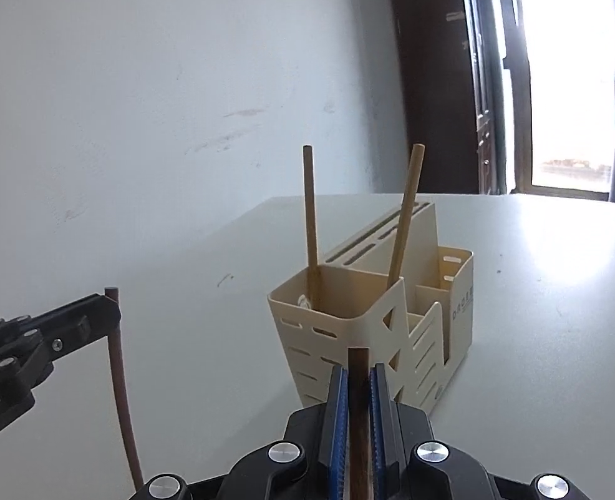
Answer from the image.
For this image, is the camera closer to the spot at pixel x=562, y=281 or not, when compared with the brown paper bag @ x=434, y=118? Not in the image.
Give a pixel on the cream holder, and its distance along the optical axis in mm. x=366, y=318, 210 millimetres
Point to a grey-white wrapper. Can't see any grey-white wrapper.
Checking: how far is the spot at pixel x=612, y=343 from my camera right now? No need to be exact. Roughly 327 millimetres.
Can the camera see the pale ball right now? No.
